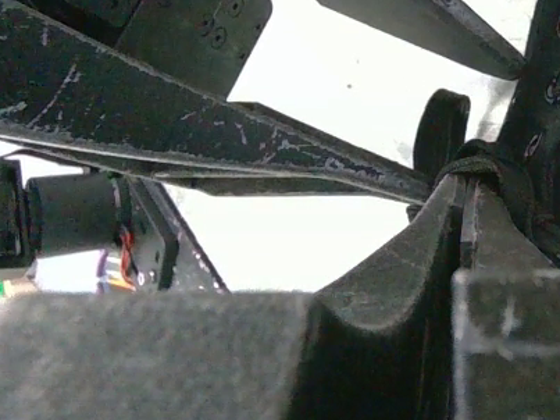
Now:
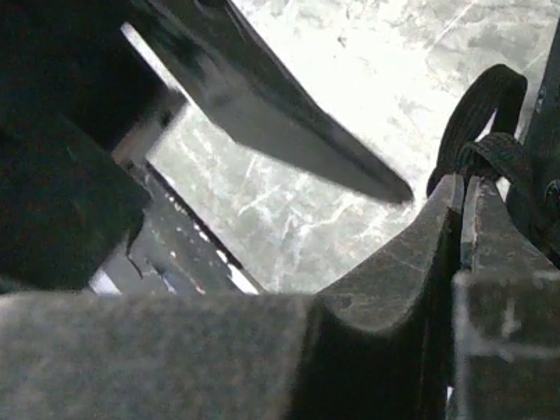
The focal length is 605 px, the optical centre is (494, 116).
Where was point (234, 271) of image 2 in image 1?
hidden
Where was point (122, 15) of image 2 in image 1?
moved
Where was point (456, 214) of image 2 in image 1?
on the gripper
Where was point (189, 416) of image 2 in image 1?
on the gripper
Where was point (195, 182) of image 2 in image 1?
[212, 238]
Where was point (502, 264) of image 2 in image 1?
on the gripper
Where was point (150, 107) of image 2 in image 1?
moved
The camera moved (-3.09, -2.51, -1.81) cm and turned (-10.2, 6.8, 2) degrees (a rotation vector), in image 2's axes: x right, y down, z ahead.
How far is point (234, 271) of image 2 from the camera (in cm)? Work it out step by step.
In image 1: hidden, so can't triangulate
Estimated depth: about 38.3 cm
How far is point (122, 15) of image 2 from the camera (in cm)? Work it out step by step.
In image 1: it moved, so can't triangulate
Estimated depth: about 15.8 cm
